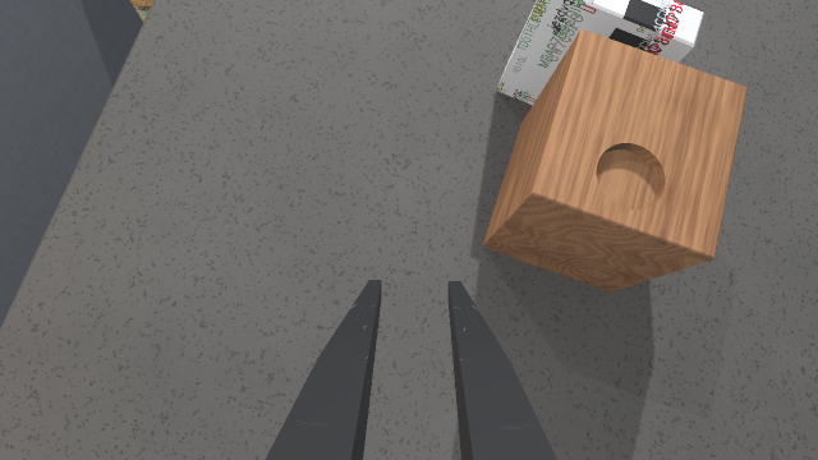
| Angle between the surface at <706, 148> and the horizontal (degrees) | 0 |
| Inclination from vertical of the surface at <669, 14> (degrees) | 90 |
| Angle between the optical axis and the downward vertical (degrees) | 15 |
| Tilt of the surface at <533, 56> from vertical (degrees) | 0 |
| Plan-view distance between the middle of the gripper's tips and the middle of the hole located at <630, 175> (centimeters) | 8 |
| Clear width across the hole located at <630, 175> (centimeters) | 2 |
